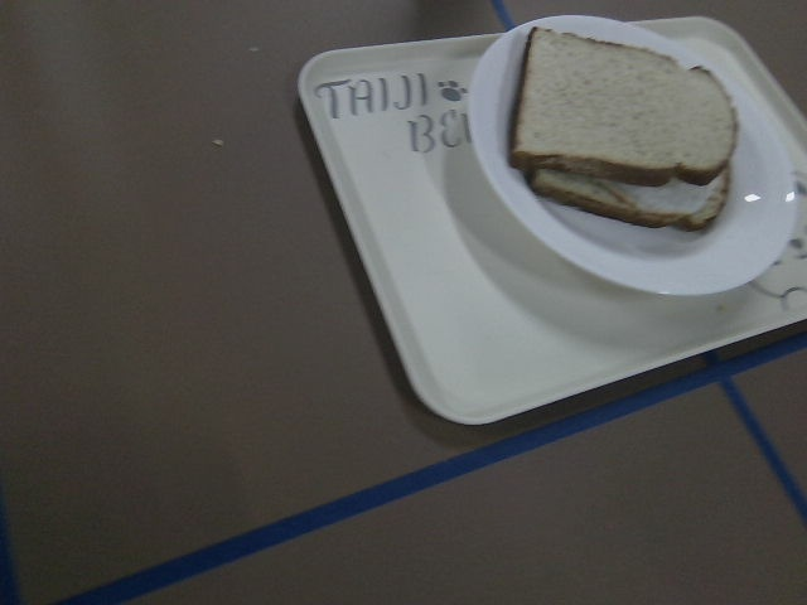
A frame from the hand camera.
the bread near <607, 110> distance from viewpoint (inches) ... 15
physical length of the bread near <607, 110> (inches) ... 6
